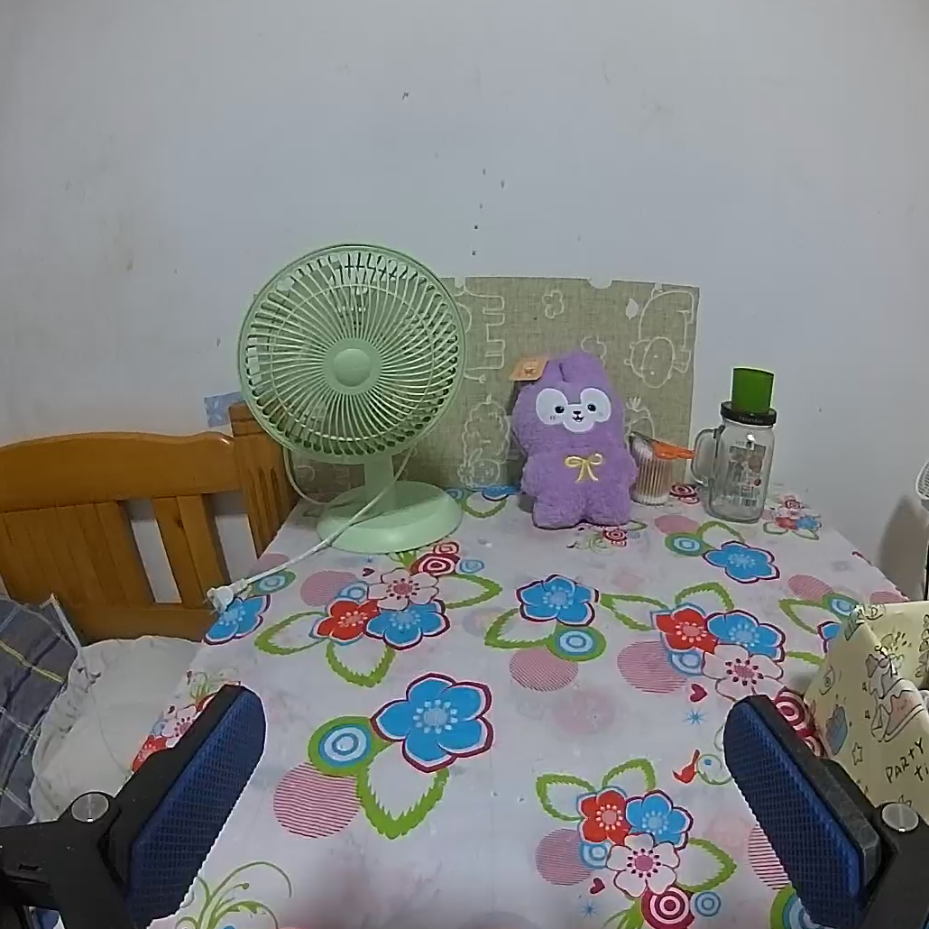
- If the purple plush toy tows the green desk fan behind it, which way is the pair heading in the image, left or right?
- Right
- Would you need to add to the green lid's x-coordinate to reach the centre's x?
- No
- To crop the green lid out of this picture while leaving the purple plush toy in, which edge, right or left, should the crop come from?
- Right
